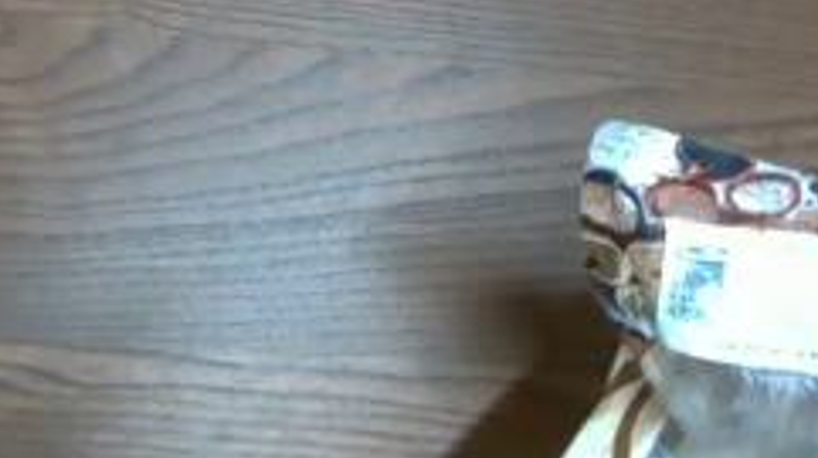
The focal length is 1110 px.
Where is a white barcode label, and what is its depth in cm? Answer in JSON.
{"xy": [748, 276], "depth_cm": 31.1}
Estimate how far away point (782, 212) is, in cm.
31.6
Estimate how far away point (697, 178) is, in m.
0.32
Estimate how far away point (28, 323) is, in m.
0.40
